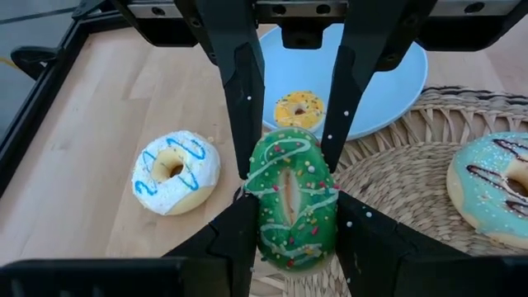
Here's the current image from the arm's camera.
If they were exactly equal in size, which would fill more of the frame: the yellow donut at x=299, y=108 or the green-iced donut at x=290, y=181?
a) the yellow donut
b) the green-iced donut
b) the green-iced donut
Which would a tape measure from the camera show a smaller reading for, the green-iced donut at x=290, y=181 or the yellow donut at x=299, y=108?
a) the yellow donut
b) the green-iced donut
b) the green-iced donut
